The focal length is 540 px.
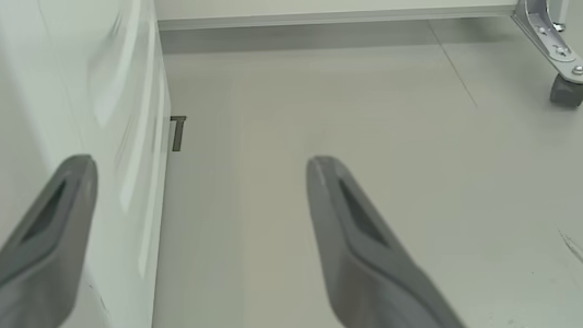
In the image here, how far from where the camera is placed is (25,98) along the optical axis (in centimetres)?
24.5

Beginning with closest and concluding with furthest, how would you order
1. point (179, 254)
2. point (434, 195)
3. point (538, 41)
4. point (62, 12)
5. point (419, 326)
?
1. point (419, 326)
2. point (62, 12)
3. point (179, 254)
4. point (434, 195)
5. point (538, 41)

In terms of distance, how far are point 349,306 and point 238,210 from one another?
61.5cm

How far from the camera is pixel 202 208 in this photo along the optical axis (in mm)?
696

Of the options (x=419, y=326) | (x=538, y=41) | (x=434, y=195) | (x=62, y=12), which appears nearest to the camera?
(x=419, y=326)

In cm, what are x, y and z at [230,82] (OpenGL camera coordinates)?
(-10.3, 13.7, -90.9)

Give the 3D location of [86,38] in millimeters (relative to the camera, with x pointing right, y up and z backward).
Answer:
(-140, 86, -350)

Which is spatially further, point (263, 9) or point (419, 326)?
point (263, 9)

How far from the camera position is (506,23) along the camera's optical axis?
105.8cm

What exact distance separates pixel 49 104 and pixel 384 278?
246 mm

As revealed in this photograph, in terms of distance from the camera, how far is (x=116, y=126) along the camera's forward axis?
42.8cm

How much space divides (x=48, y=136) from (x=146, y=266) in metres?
0.29

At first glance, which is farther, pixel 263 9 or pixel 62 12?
pixel 263 9

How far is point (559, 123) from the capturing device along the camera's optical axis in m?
0.85

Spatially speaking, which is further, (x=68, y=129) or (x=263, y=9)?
(x=263, y=9)

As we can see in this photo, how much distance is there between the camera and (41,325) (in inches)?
2.87

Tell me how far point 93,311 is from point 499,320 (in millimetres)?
420

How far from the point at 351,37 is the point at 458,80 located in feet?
0.68

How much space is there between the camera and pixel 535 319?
1.996ft

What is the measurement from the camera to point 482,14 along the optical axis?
3.123ft

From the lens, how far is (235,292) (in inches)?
23.83

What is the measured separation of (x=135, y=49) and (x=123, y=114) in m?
0.10

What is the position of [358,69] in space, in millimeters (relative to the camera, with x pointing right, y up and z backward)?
(111, 160, -942)
